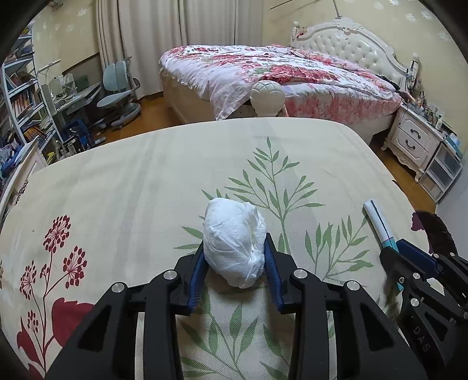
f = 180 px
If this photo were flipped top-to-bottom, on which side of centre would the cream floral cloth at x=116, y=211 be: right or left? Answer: Left.
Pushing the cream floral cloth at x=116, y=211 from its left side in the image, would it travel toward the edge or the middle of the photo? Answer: The middle.
